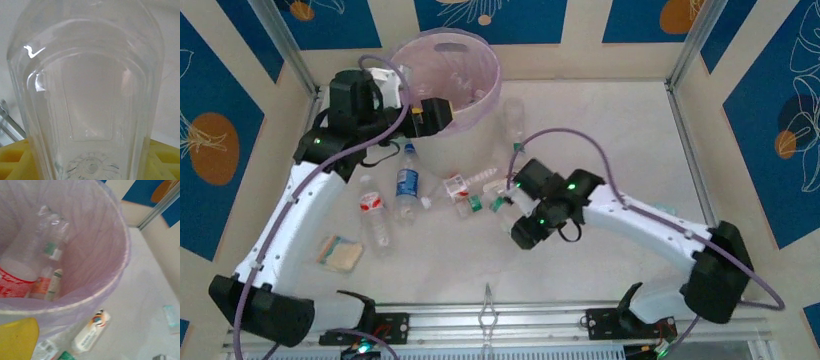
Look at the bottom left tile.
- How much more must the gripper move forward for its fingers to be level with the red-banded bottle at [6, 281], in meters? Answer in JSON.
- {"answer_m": 0.126}
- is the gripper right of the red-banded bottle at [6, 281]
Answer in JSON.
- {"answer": true}
